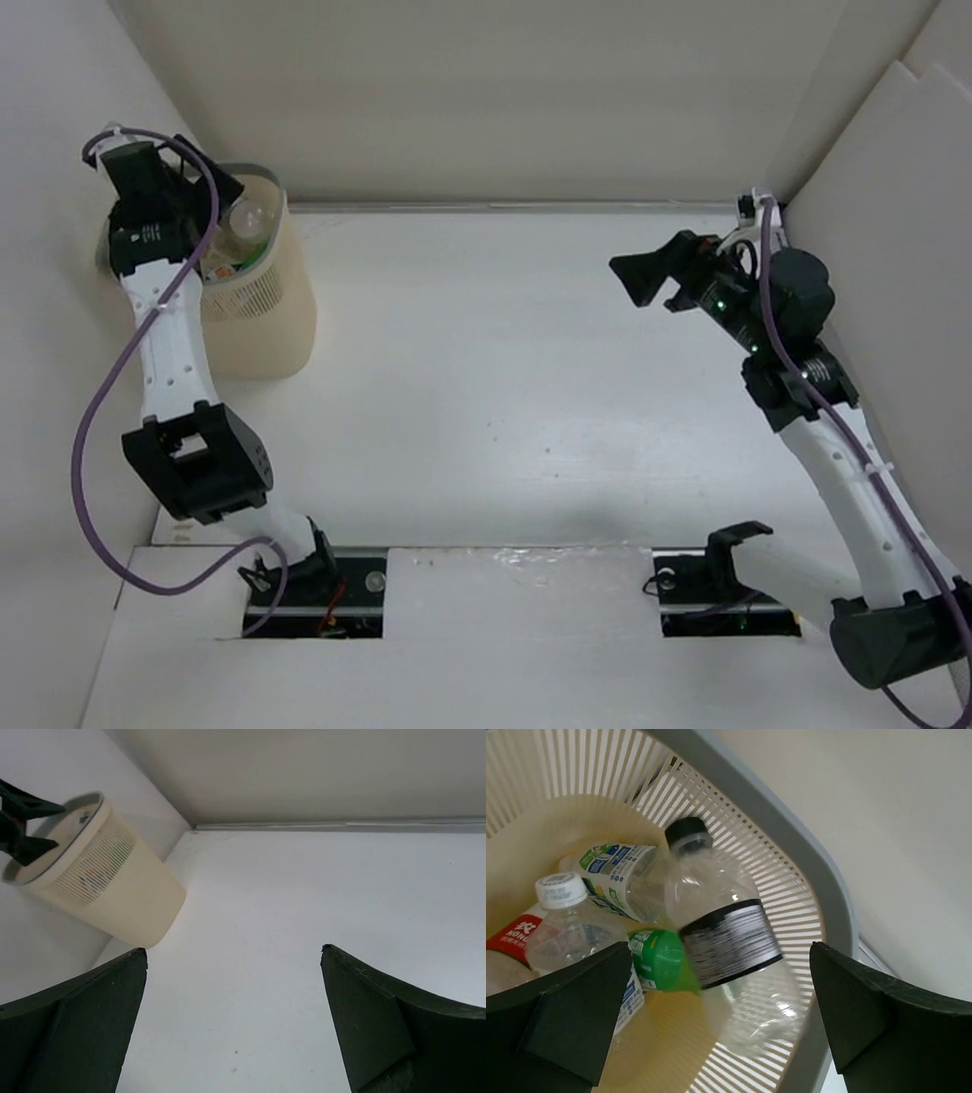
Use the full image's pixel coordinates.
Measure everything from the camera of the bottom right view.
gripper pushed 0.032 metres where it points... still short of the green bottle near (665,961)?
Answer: yes
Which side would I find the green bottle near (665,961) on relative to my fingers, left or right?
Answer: left
